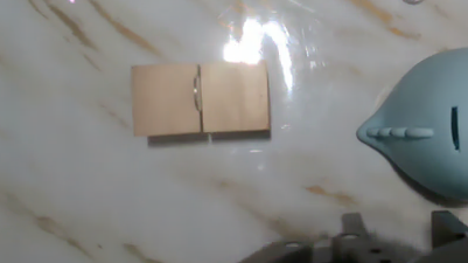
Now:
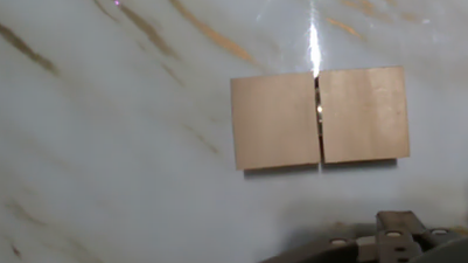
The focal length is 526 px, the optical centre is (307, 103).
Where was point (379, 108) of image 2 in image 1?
[247, 91]
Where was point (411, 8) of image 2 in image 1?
[286, 15]
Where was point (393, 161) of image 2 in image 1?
[268, 135]
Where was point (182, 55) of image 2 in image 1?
[100, 47]
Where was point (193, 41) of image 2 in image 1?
[109, 36]
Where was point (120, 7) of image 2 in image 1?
[50, 7]
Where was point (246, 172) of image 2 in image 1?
[150, 140]
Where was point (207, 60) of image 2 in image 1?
[120, 51]
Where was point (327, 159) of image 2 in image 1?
[205, 129]
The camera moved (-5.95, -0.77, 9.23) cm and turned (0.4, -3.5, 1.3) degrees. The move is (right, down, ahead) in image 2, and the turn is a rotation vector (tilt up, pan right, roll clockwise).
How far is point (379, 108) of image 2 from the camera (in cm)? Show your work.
Match in image 1: (247, 91)
Lens distortion: small
Without the rotation = (247, 91) rotated by (-0.4, 3.5, -1.3) degrees = (279, 96)
Shift in x = 279 − 379 = -100 px
Pixels from centre = 279 − 307 = -28 px
Depth = (focal length × move right − pixels from centre × move ahead) / shift = (526 × (-5.95) − (-28) × 9.23) / (-100) = (-3129.7 − (-258.44)) / (-100) = -2871.26 / (-100) = 28.7 cm
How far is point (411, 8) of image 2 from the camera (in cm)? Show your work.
Match in image 1: (286, 15)
Lens distortion: small
Without the rotation = (286, 15) rotated by (-0.4, 3.5, -1.3) degrees = (316, 19)
Shift in x = 316 − 411 = -95 px
Pixels from centre = 316 − 307 = 9 px
Depth = (focal length × move right − pixels from centre × move ahead) / shift = (526 × (-5.95) − 9 × 9.23) / (-95) = (-3129.7 − 83.07) / (-95) = -3212.77 / (-95) = 33.8 cm
